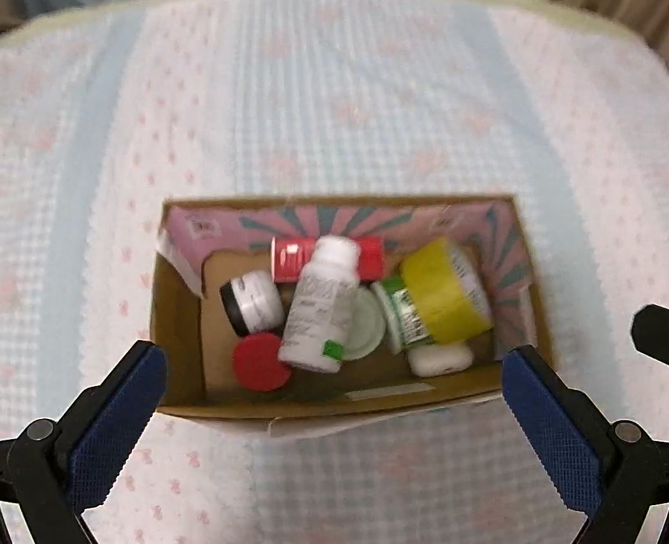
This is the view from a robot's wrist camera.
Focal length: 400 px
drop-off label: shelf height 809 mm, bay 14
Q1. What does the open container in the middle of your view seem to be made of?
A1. It seems to be made of cardboard.

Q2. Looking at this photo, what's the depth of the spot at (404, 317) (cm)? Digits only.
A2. 31.9

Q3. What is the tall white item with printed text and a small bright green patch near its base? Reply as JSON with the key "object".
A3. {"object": "bottle"}

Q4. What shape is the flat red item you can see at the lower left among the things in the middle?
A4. Round, like a disc

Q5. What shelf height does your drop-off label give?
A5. The label gives a shelf height of 809 mm.

